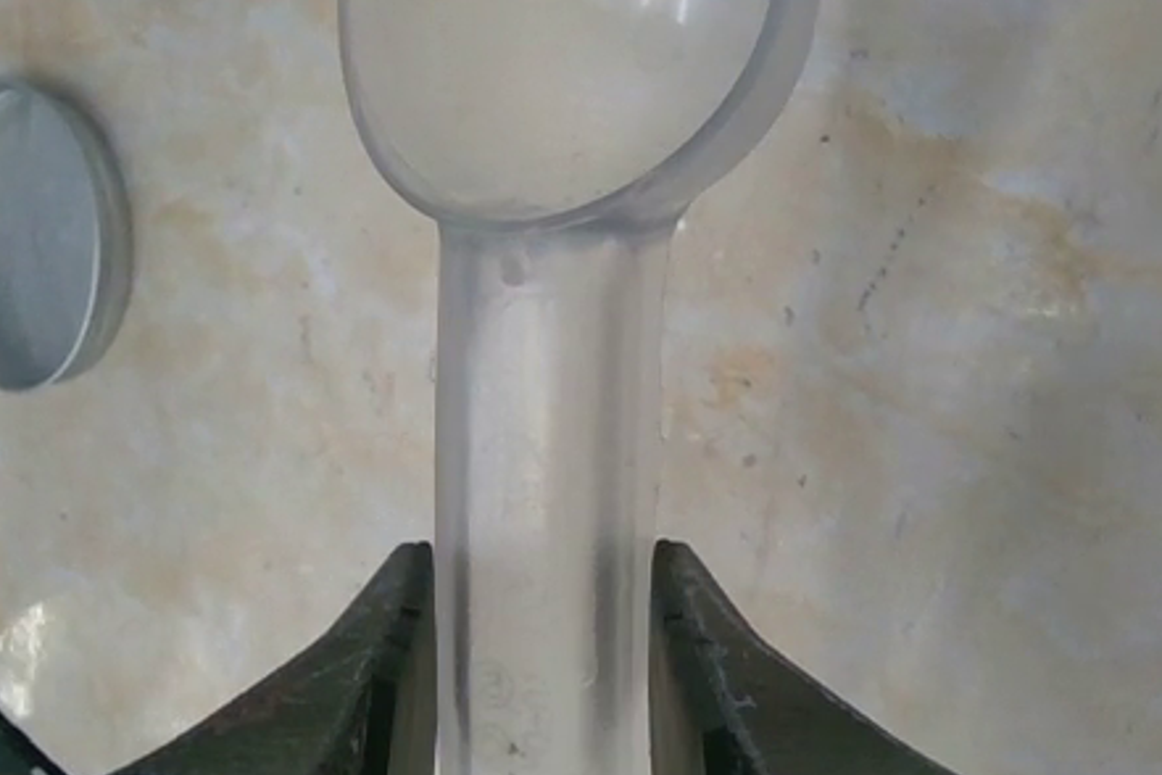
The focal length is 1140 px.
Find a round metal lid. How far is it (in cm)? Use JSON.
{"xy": [19, 193], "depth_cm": 32.3}
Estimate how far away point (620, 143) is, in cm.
13.1
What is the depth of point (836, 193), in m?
0.203
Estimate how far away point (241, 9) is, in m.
0.271
